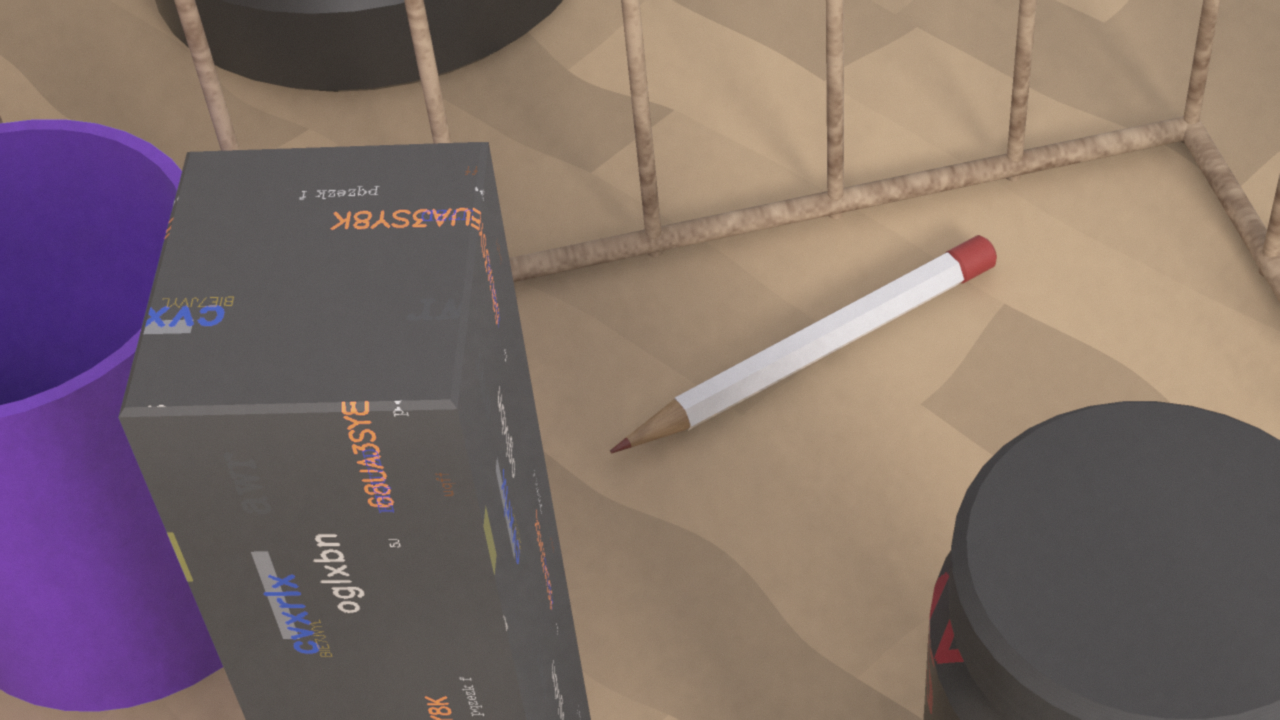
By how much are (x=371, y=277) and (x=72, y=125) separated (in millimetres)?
192

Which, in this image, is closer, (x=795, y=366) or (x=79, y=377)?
(x=79, y=377)

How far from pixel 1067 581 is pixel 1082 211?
25.3 centimetres

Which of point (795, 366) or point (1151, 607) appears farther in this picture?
point (795, 366)

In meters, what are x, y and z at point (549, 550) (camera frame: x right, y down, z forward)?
(-0.014, 0.029, 0.315)

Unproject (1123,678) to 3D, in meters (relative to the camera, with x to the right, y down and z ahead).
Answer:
(0.063, 0.041, 0.265)

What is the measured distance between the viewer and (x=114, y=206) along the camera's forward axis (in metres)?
0.429

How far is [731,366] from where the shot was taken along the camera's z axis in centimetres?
48.8

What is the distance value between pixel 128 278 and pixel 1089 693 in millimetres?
258

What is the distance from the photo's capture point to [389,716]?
0.934 feet

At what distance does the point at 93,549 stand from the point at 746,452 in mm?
151

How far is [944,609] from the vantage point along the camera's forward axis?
0.968ft

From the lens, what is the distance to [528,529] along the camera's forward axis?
11.47 inches

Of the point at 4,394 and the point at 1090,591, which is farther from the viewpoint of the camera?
the point at 4,394

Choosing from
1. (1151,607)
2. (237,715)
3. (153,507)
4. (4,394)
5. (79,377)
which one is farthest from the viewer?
(4,394)

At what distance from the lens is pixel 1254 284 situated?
493 millimetres

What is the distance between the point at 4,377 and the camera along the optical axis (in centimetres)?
46.0

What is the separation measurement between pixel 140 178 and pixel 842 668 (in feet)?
0.584

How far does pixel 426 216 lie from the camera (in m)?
0.253

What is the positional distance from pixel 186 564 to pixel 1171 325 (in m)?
0.296

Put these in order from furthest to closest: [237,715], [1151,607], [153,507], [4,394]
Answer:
1. [4,394]
2. [237,715]
3. [153,507]
4. [1151,607]

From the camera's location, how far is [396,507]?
9.75 inches

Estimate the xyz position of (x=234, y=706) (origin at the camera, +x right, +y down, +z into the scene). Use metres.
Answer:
(-0.087, 0.074, 0.436)
